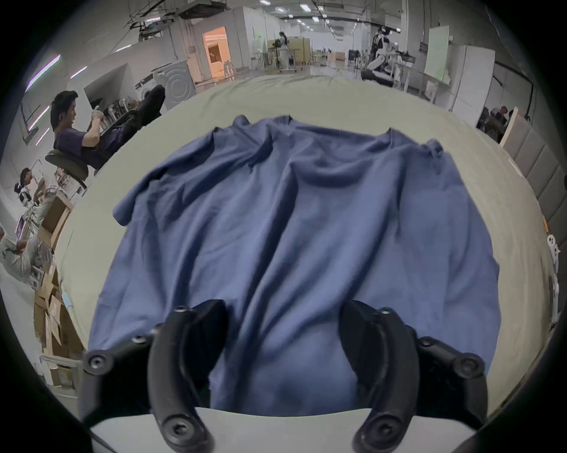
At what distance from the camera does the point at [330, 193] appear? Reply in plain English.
Somewhere near 19.2 cm.
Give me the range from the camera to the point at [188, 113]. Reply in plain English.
I'd say 37.1 cm.
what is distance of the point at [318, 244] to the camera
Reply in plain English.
About 16.0 cm.
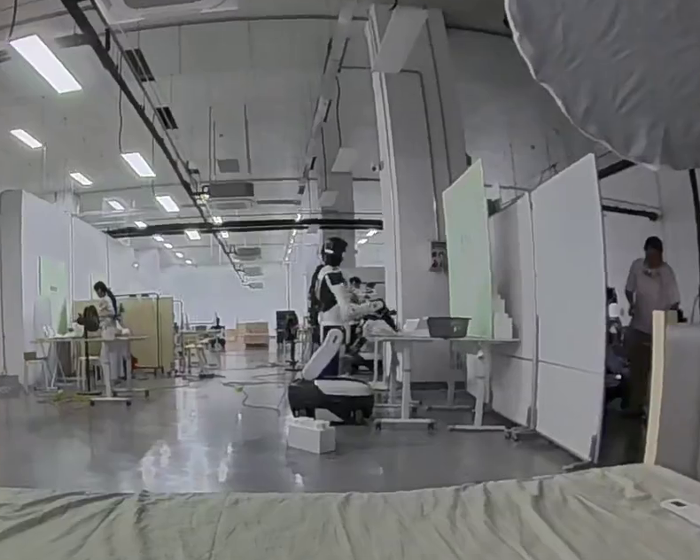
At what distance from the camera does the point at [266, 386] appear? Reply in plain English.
Somewhere near 611.0 cm.
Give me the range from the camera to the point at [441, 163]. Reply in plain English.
I'd say 647.3 cm.
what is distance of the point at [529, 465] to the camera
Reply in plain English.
About 287.5 cm.
